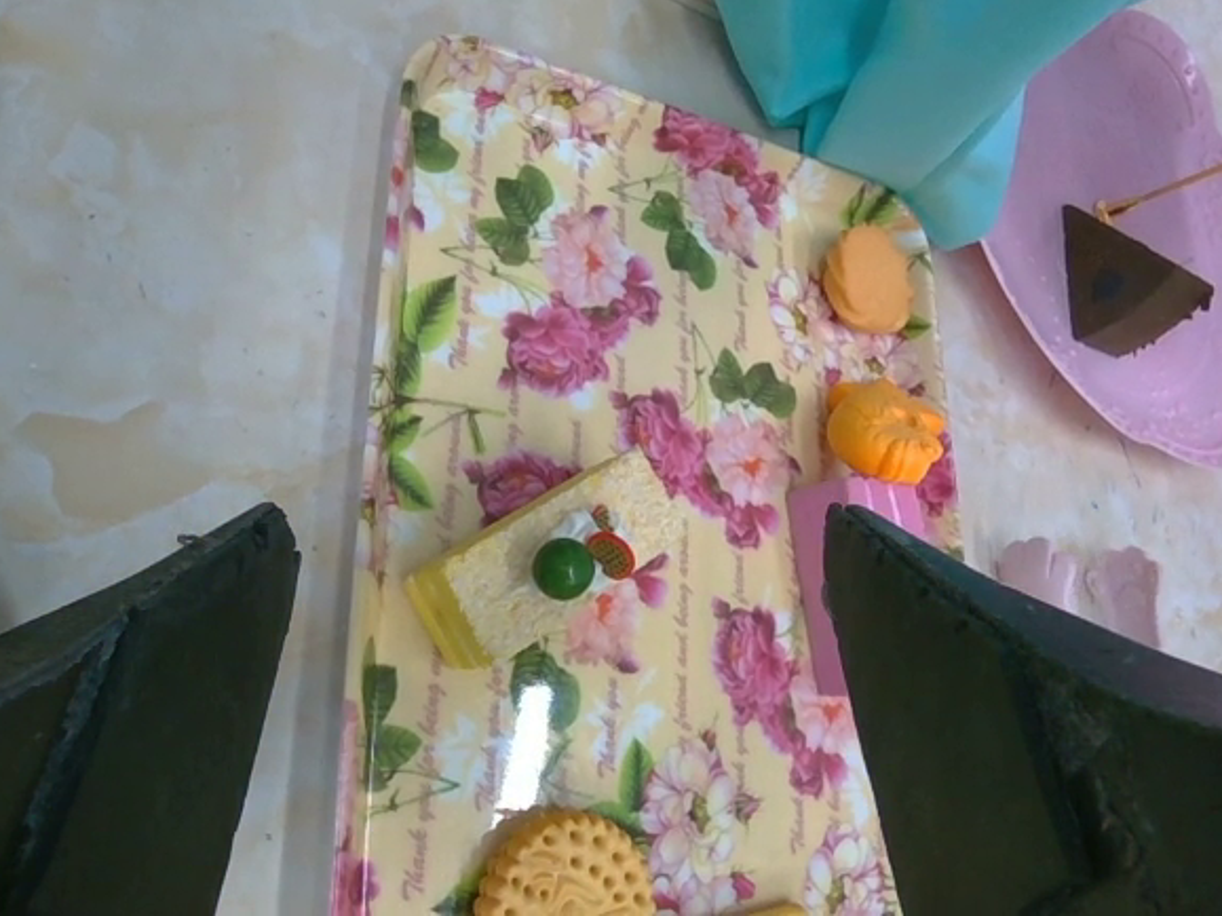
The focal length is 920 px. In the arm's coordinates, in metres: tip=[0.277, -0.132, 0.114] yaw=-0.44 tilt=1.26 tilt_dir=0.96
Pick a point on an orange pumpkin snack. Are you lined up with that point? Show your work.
Orange pumpkin snack: at (887, 425)
Going straight down, the gripper lands at: (380, 601)
Offset right in the picture: about 0.152 m
Offset up in the picture: about 0.062 m
Picture right, in the arm's axes = (cos(yaw), sin(yaw)) = (cos(-0.44), sin(-0.44)) = (0.905, -0.426)
Picture up, in the arm's axes = (-sin(yaw), cos(yaw)) = (0.426, 0.905)
Move = offset right * picture right + offset up * picture up = 0.152 * (0.905, -0.426) + 0.062 * (0.426, 0.905) = (0.164, -0.009) m
New position = tip + move = (0.277, -0.132) + (0.164, -0.009) = (0.441, -0.141) m
Distance to move = sqrt(0.164^2 + (-0.009)^2) = 0.164 m
Lined up (within 0.02 m)? 0.164 >= 0.02, so no
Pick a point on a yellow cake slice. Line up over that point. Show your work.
Yellow cake slice: at (484, 608)
Going straight down, the gripper lands at: (380, 601)
Offset right in the picture: about 0.016 m
Offset up in the picture: about -0.004 m
Picture right, in the arm's axes = (cos(yaw), sin(yaw)) = (cos(-0.44), sin(-0.44)) = (0.905, -0.426)
Picture up, in the arm's axes = (-sin(yaw), cos(yaw)) = (0.426, 0.905)
Move = offset right * picture right + offset up * picture up = 0.016 * (0.905, -0.426) + (-0.004) * (0.426, 0.905) = (0.013, -0.010) m
New position = tip + move = (0.277, -0.132) + (0.013, -0.010) = (0.290, -0.142) m
Distance to move = sqrt(0.013^2 + (-0.010)^2) = 0.016 m
Lined up before moving (within 0.02 m)? 0.016 < 0.02, so yes
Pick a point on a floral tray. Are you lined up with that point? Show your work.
Floral tray: at (606, 319)
Going straight down, the gripper lands at: (380, 601)
Offset right in the picture: about 0.067 m
Offset up in the picture: about 0.091 m
Picture right, in the arm's axes = (cos(yaw), sin(yaw)) = (cos(-0.44), sin(-0.44)) = (0.905, -0.426)
Picture up, in the arm's axes = (-sin(yaw), cos(yaw)) = (0.426, 0.905)
Move = offset right * picture right + offset up * picture up = 0.067 * (0.905, -0.426) + 0.091 * (0.426, 0.905) = (0.099, 0.054) m
New position = tip + move = (0.277, -0.132) + (0.099, 0.054) = (0.376, -0.078) m
Distance to move = sqrt(0.099^2 + 0.054^2) = 0.113 m
Lined up (within 0.02 m)? 0.113 >= 0.02, so no
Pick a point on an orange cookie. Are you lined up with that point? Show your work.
Orange cookie: at (570, 868)
Going straight down, the gripper lands at: (380, 601)
Offset right in the picture: about 0.050 m
Offset up in the picture: about -0.062 m
Picture right, in the arm's axes = (cos(yaw), sin(yaw)) = (cos(-0.44), sin(-0.44)) = (0.905, -0.426)
Picture up, in the arm's axes = (-sin(yaw), cos(yaw)) = (0.426, 0.905)
Move = offset right * picture right + offset up * picture up = 0.050 * (0.905, -0.426) + (-0.062) * (0.426, 0.905) = (0.019, -0.077) m
New position = tip + move = (0.277, -0.132) + (0.019, -0.077) = (0.296, -0.209) m
Distance to move = sqrt(0.019^2 + (-0.077)^2) = 0.079 m
Lined up (within 0.02 m)? 0.079 >= 0.02, so no
